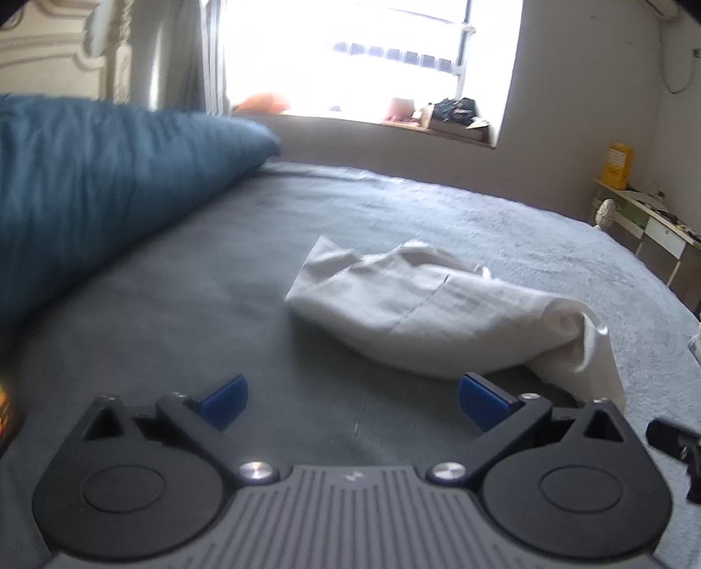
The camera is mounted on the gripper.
Depth reading at the surface at <553, 365>?
[A] 44.8 centimeters [B] 11.5 centimeters [C] 28.5 centimeters [D] 18.1 centimeters
Answer: C
What's the camera depth reading for the blue pillow seen at <88, 192>?
[A] 32.1 centimeters [B] 47.5 centimeters
Answer: A
camera distance: the surface at <541, 66> less than the white garment seen at <420, 315>?
[A] No [B] Yes
Answer: A
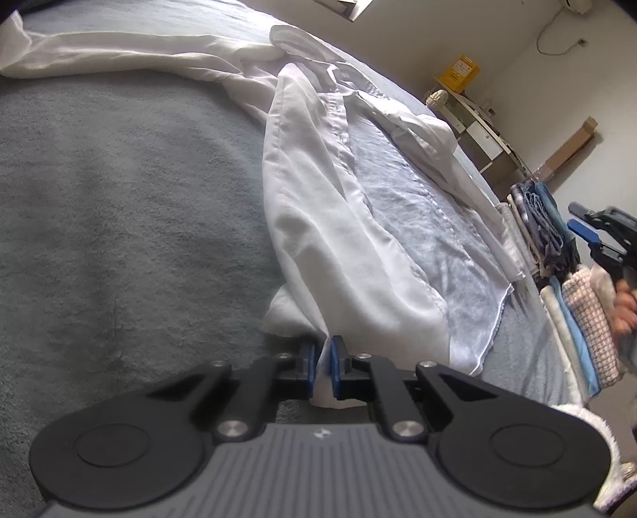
Depth reading at the white shirt seen at <319, 207>?
[A] 18.2 centimeters [B] 2.8 centimeters [C] 9.8 centimeters [D] 5.2 centimeters
Answer: A
What's the camera depth reading for the surface at <242, 387>?
[A] 7.7 centimeters [B] 30.1 centimeters [C] 15.2 centimeters [D] 3.9 centimeters
Answer: A
camera distance: the grey bedcover seen at <120, 207> less than the surface at <243, 408>?
[A] No [B] Yes
Answer: A
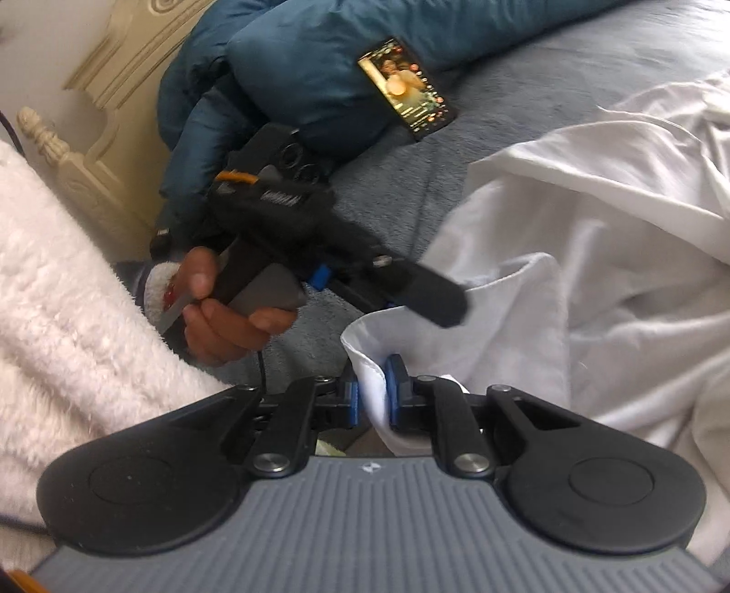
Depth reading at the surface at <393, 119>?
[A] 120.3 centimeters [B] 46.6 centimeters [C] 74.8 centimeters [D] 193.3 centimeters
Answer: B
What's the camera depth reading for the surface at <365, 192>?
[A] 16.3 centimeters [B] 43.6 centimeters [C] 26.7 centimeters [D] 10.0 centimeters
Answer: B
camera distance: the surface at <278, 87> less than the surface at <423, 527>?
[A] No [B] Yes
Answer: A
